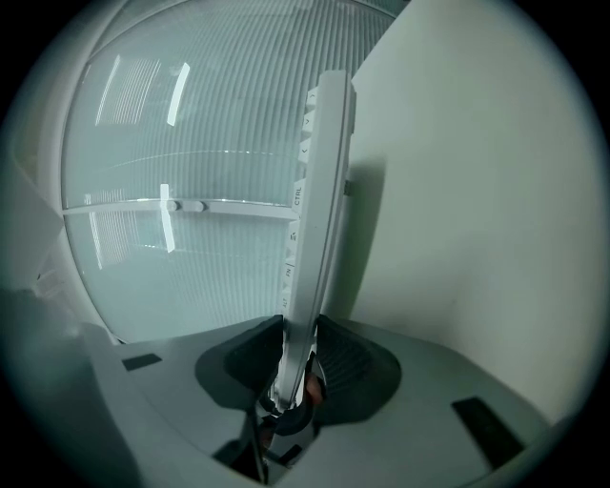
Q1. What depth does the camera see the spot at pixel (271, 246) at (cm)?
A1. Approximately 44 centimeters.

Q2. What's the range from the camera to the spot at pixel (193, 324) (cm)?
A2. The spot at pixel (193, 324) sits about 49 centimeters away.

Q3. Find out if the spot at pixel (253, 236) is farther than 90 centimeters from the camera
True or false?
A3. false

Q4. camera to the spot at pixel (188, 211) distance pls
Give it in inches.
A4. 13 inches.

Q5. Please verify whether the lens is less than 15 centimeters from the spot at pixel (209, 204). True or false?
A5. false

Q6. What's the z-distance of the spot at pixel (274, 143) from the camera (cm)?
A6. Its depth is about 34 centimeters.

